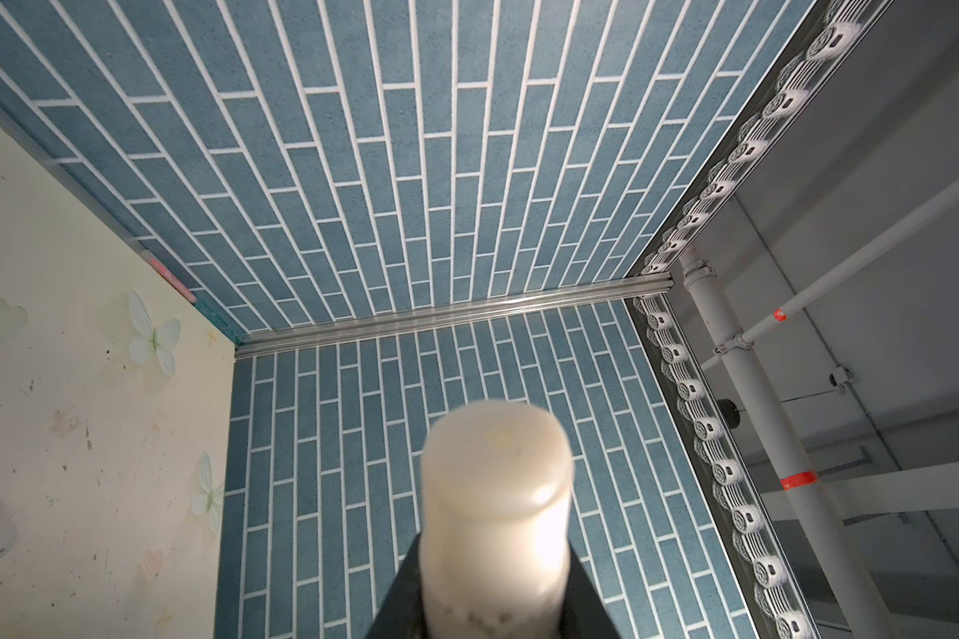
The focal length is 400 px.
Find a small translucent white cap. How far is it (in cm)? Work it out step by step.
Position in the image: (496, 454)
Edges: (423, 453), (573, 467)
Apparent span = √((573 - 423)² + (467 - 453)²) = 151 px
True span ≈ 2.2 cm
Depth = focal length · true span / apparent span = 400 · 2.2 / 151 = 5.8 cm
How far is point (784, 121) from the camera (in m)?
0.599
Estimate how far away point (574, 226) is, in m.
0.719
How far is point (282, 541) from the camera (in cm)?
67.2
